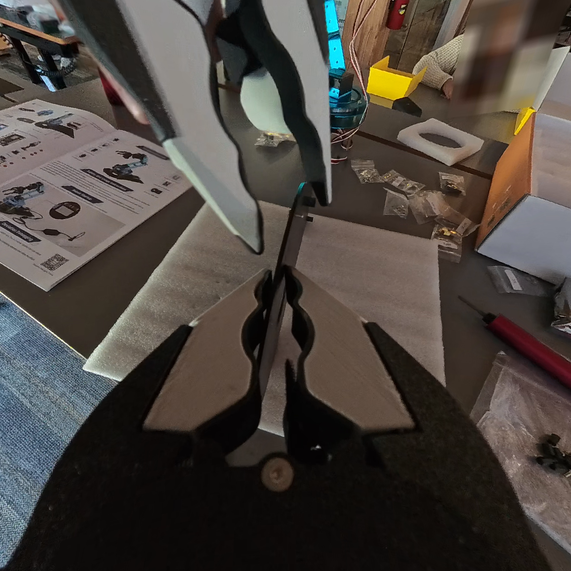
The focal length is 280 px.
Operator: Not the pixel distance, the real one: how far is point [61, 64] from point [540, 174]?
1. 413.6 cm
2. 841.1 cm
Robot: 1
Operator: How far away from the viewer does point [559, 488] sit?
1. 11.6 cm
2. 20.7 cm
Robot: 2
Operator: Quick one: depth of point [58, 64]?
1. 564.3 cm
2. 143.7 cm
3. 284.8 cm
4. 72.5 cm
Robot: 3
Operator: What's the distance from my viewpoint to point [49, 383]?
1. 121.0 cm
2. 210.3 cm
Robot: 1
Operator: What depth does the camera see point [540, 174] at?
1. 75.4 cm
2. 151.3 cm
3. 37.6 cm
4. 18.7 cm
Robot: 3
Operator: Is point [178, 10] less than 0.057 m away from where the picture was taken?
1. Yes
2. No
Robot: 2
